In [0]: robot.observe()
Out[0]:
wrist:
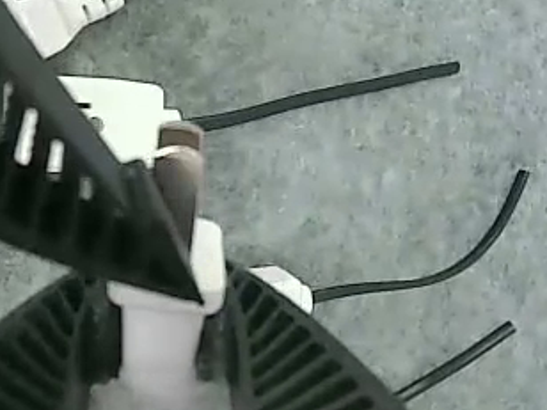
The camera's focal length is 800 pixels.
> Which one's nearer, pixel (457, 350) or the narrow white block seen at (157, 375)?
Between pixel (457, 350) and the narrow white block seen at (157, 375), the one that comes first in depth is the narrow white block seen at (157, 375).
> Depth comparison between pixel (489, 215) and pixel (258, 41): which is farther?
Of the pair pixel (489, 215) and pixel (258, 41), the one farther out is pixel (489, 215).
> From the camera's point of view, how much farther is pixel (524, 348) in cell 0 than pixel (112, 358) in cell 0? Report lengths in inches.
The distance from the camera to pixel (524, 348) in cell 0 exceeds that to pixel (112, 358) in cell 0 by 9.8 inches.
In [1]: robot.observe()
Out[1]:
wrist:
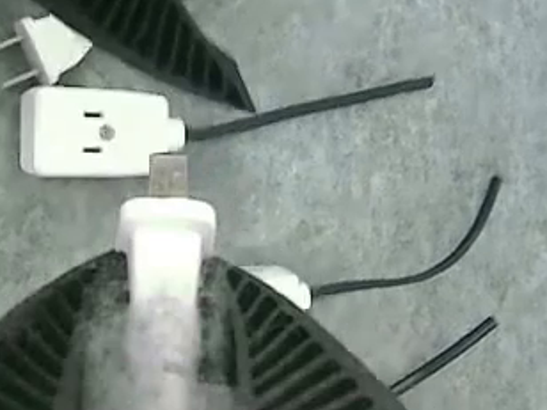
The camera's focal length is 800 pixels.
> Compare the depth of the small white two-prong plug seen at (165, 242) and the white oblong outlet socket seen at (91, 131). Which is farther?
Given the small white two-prong plug seen at (165, 242) and the white oblong outlet socket seen at (91, 131), the farther one from the lens is the white oblong outlet socket.
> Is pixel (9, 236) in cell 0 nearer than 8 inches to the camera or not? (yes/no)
yes
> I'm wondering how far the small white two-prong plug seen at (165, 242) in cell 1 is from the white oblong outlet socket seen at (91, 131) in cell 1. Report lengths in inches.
From the white oblong outlet socket seen at (91, 131) in cell 1 to the small white two-prong plug seen at (165, 242) in cell 1 it is 6.1 inches.
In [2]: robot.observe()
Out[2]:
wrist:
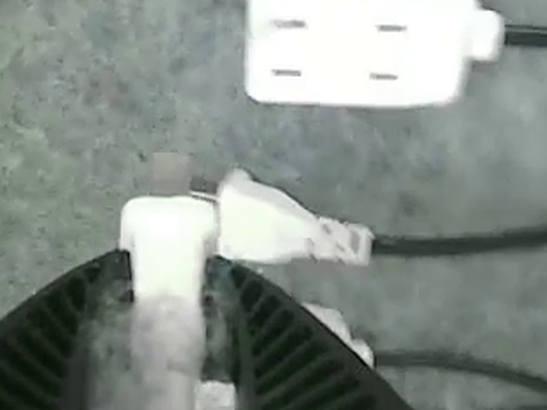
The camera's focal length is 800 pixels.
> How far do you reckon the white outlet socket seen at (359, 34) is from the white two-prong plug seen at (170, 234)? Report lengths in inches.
The white outlet socket seen at (359, 34) and the white two-prong plug seen at (170, 234) are 3.1 inches apart.
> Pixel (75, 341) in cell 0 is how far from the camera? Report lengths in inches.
Pixel (75, 341) in cell 0 has a depth from the camera of 4.4 inches.
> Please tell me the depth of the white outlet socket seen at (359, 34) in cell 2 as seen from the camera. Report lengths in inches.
Along the camera's viewing axis, the white outlet socket seen at (359, 34) in cell 2 is 7.1 inches out.
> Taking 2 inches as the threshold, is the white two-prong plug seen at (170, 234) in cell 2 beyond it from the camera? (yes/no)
yes
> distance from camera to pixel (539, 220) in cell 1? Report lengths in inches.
The camera's distance to pixel (539, 220) in cell 1 comes out to 15.7 inches.
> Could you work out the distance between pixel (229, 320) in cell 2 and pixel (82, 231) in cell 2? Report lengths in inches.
Taking depth into account, pixel (229, 320) in cell 2 and pixel (82, 231) in cell 2 are 4.6 inches apart.
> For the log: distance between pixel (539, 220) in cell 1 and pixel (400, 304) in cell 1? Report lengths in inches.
The estimated distance from pixel (400, 304) in cell 1 to pixel (539, 220) in cell 1 is 3.6 inches.
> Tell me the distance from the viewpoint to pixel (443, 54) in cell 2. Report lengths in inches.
Measured from the camera, pixel (443, 54) in cell 2 is 7.2 inches away.
